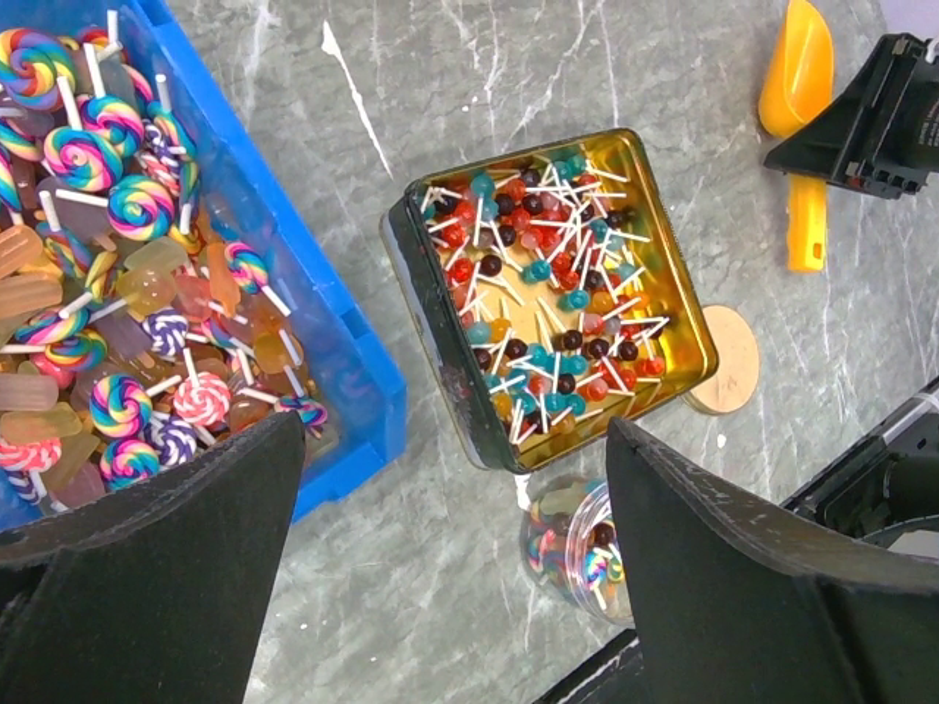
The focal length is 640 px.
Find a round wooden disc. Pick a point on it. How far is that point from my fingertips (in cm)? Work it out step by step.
Where the fingertips would meet: at (452, 430), depth ≈ 14.9 cm
Round wooden disc: at (719, 396), depth ≈ 47.3 cm
Ahead = object depth - fingertip depth = 47.3 - 14.9 = 32.4 cm
Right of the fingertips ≈ 18.7 cm
Down from the fingertips ≈ 1.3 cm
Distance = √(ahead² + right² + down²) = √(32.4² + 18.7² + 1.3²) = 37.4 cm
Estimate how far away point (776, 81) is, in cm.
51.6
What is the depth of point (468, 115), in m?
0.41
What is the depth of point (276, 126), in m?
0.36
